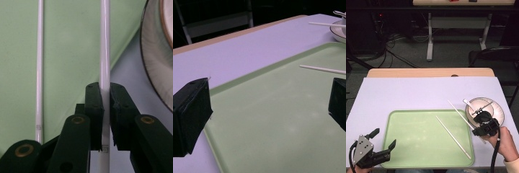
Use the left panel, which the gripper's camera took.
the spot at (63, 73) range from camera:
168 mm
the plate @ (171, 94) camera depth:
142 mm
distance from camera to the spot at (151, 144):
56 mm
range to the white chopstick @ (104, 43):
93 mm
which farther the spot at (127, 60) or the spot at (115, 102):
the spot at (127, 60)
range to the spot at (49, 106):
169 mm
